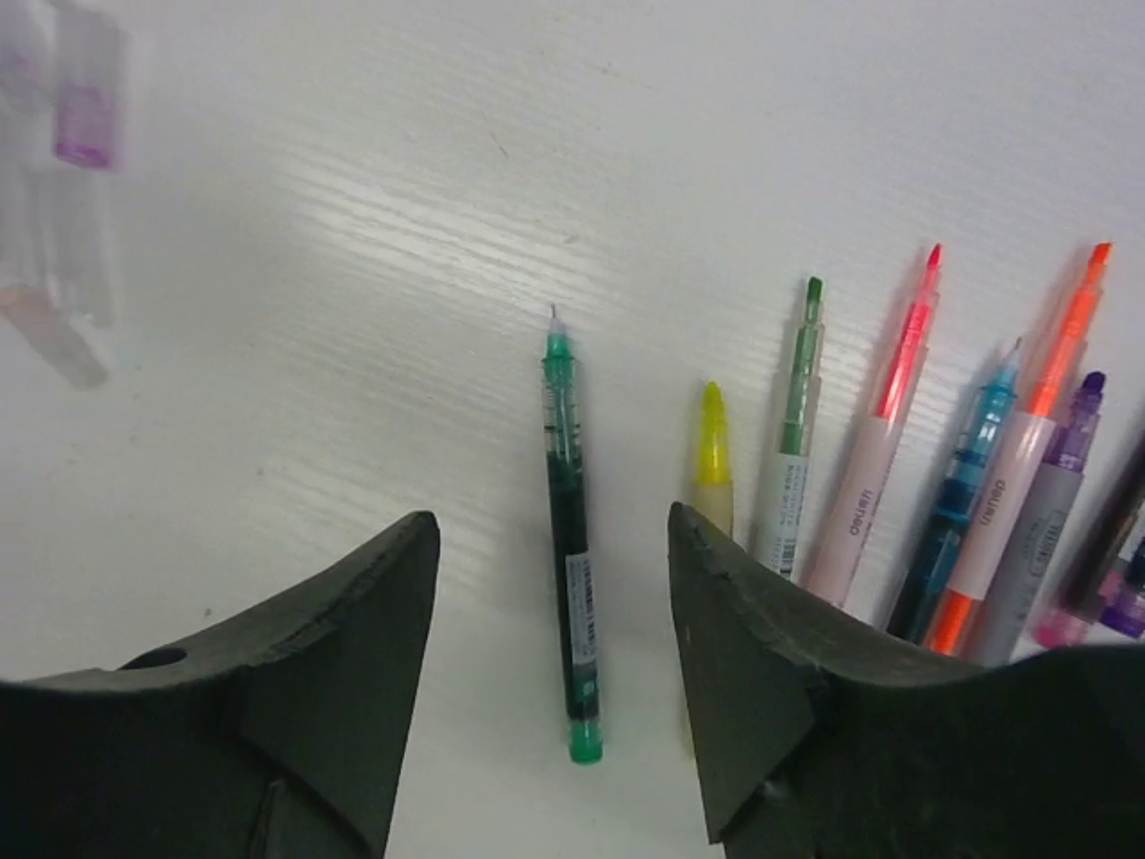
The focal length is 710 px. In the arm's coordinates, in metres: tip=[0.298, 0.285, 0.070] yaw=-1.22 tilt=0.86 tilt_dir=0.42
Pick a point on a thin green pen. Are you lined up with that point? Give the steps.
Thin green pen: at (562, 419)
Where the gripper would land, going straight down: (568, 505)
Gap right in the image ≈ -0.001 m
Gap up in the image ≈ 0.023 m
Image right, in the arm's axes = (cos(yaw), sin(yaw)) = (cos(-1.22), sin(-1.22)) = (0.344, -0.939)
Image up, in the arm's axes = (-sin(yaw), cos(yaw)) = (0.939, 0.344)
Move = gap right · image right + gap up · image up = -0.001 · (0.344, -0.939) + 0.023 · (0.939, 0.344) = (0.021, 0.009) m
Target = tip + move = (0.298, 0.285) + (0.021, 0.009) = (0.319, 0.294) m
Distance to move = √(0.021² + 0.009²) = 0.023 m
Lined up (within 0.02 m)? 0.023 ≥ 0.02, so no
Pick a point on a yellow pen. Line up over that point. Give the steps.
Yellow pen: at (712, 466)
Where the gripper would land, going straight down: (568, 505)
Gap right in the image ≈ 0.038 m
Gap up in the image ≈ 0.010 m
Image right, in the arm's axes = (cos(yaw), sin(yaw)) = (cos(-1.22), sin(-1.22)) = (0.344, -0.939)
Image up, in the arm's axes = (-sin(yaw), cos(yaw)) = (0.939, 0.344)
Move = gap right · image right + gap up · image up = 0.038 · (0.344, -0.939) + 0.010 · (0.939, 0.344) = (0.022, -0.032) m
Target = tip + move = (0.298, 0.285) + (0.022, -0.032) = (0.320, 0.253) m
Distance to move = √(0.022² + (-0.032)²) = 0.039 m
Lined up to begin with (within 0.02 m)? 0.039 ≥ 0.02, so no
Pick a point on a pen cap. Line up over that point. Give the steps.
Pen cap: at (90, 40)
Where the gripper would land, going straight down: (568, 505)
Gap right in the image ≈ -0.129 m
Gap up in the image ≈ 0.128 m
Image right, in the arm's axes = (cos(yaw), sin(yaw)) = (cos(-1.22), sin(-1.22)) = (0.344, -0.939)
Image up, in the arm's axes = (-sin(yaw), cos(yaw)) = (0.939, 0.344)
Move = gap right · image right + gap up · image up = -0.129 · (0.344, -0.939) + 0.128 · (0.939, 0.344) = (0.076, 0.165) m
Target = tip + move = (0.298, 0.285) + (0.076, 0.165) = (0.374, 0.450) m
Distance to move = √(0.076² + 0.165²) = 0.182 m
Lined up to begin with (within 0.02 m)? 0.182 ≥ 0.02, so no
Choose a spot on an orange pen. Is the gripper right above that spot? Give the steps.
Orange pen: at (1031, 425)
Where the gripper would land, going straight down: (568, 505)
Gap right in the image ≈ 0.117 m
Gap up in the image ≈ 0.020 m
Image right, in the arm's axes = (cos(yaw), sin(yaw)) = (cos(-1.22), sin(-1.22)) = (0.344, -0.939)
Image up, in the arm's axes = (-sin(yaw), cos(yaw)) = (0.939, 0.344)
Move = gap right · image right + gap up · image up = 0.117 · (0.344, -0.939) + 0.020 · (0.939, 0.344) = (0.059, -0.103) m
Target = tip + move = (0.298, 0.285) + (0.059, -0.103) = (0.357, 0.182) m
Distance to move = √(0.059² + (-0.103)²) = 0.119 m
Lined up (within 0.02 m)? 0.119 ≥ 0.02, so no
